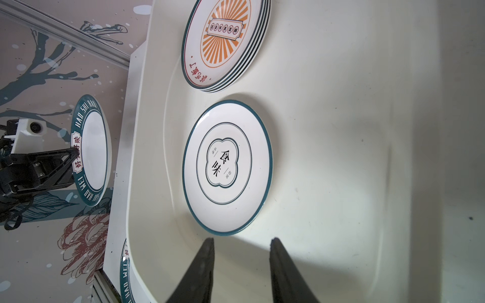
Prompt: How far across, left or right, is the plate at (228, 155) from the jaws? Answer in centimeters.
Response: It comes to 1.7 centimeters to the left.

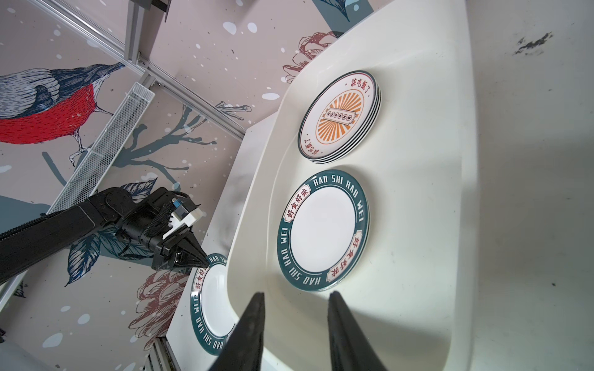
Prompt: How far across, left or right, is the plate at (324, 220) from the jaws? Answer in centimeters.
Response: It comes to 5.1 centimeters to the right.

